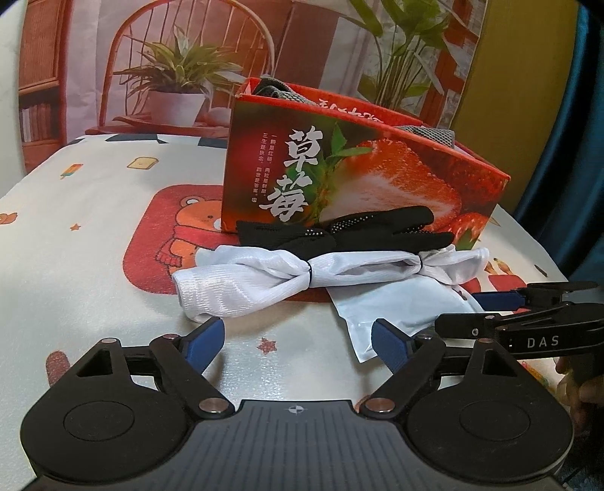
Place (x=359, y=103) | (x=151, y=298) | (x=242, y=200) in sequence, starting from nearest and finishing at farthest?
(x=151, y=298) < (x=242, y=200) < (x=359, y=103)

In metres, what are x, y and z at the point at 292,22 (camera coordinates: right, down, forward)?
(-0.009, -0.511, 0.465)

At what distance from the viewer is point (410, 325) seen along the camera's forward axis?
20.8cm

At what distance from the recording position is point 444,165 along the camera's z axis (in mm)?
235

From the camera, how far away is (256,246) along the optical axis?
0.692 ft

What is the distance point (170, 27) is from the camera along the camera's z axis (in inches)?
16.67

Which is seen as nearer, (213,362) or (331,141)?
(213,362)

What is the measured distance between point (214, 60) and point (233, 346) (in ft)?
1.992

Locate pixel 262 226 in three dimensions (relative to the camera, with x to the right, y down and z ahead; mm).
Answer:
(-27, -23, 222)

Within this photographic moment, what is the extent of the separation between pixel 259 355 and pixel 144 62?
666 millimetres

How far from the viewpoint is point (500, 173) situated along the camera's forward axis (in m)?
0.245

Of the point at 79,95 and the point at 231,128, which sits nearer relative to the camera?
the point at 231,128

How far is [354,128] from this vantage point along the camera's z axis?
21.0 cm

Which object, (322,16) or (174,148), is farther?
(322,16)

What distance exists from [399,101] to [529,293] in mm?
602

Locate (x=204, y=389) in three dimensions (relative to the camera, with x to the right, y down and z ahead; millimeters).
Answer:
(-25, 36, 66)

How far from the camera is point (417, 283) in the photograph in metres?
0.233

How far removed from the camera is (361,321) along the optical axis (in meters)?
0.204

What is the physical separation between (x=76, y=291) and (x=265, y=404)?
0.193 m

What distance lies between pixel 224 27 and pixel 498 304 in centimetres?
68.5

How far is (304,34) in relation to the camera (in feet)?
1.600

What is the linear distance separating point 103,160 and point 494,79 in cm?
92.5

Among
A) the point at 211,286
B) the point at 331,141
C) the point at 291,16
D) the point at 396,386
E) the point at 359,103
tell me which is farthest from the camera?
the point at 291,16
